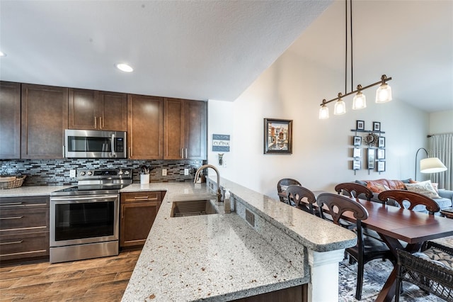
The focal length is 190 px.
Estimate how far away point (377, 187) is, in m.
3.87
